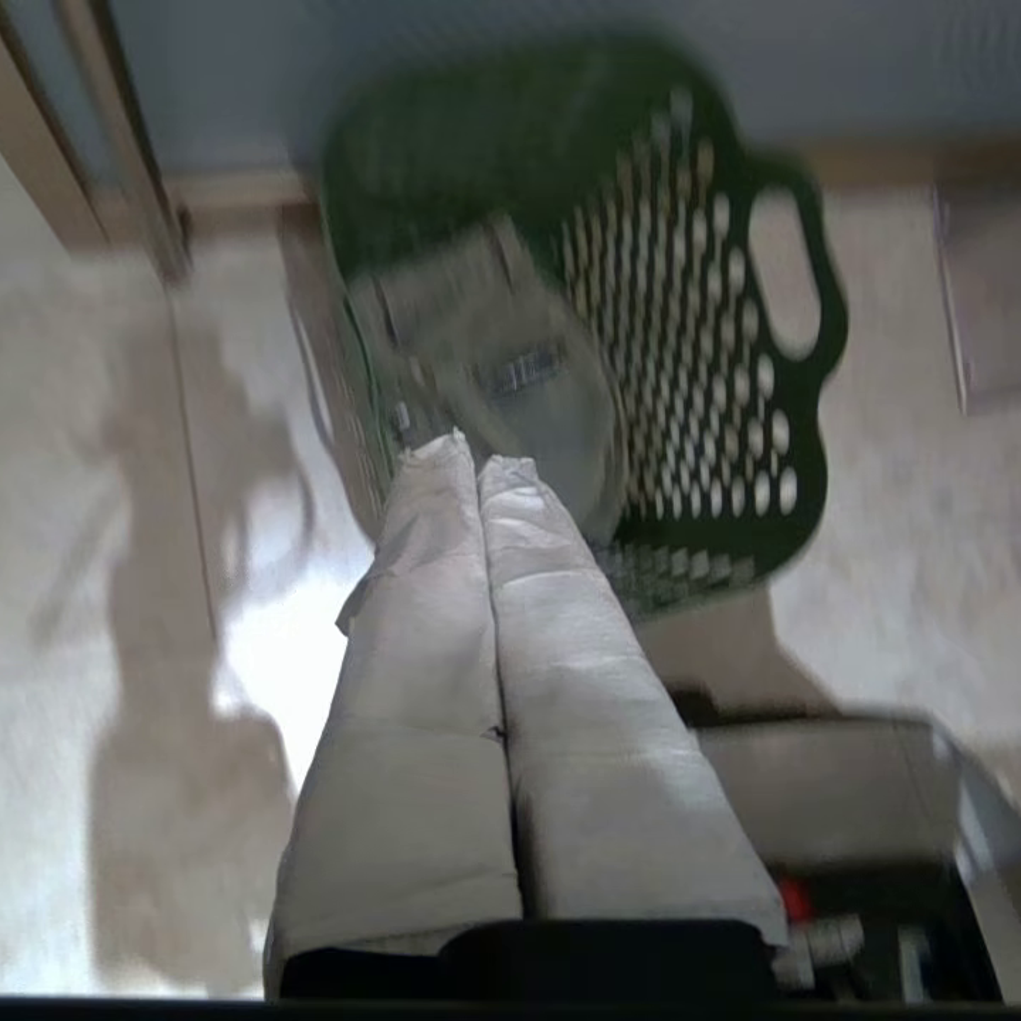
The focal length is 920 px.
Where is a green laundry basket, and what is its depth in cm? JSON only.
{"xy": [567, 136], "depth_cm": 70.0}
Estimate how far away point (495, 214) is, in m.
0.806
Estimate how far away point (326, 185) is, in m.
0.646
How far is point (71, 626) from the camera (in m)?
0.828
